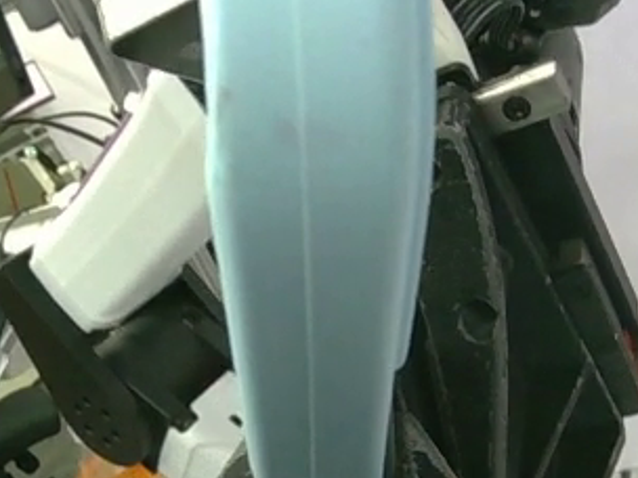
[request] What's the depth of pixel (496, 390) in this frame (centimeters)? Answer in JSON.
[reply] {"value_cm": 18.6}
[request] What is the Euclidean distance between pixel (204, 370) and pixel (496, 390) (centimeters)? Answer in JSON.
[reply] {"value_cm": 30.7}
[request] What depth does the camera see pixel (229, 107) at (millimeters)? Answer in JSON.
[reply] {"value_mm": 67}
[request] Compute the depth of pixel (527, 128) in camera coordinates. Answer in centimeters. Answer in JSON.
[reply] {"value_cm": 20.2}
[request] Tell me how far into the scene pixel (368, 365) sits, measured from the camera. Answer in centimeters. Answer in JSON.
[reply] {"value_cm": 7.9}
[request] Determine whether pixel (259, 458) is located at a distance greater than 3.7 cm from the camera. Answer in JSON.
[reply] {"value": true}
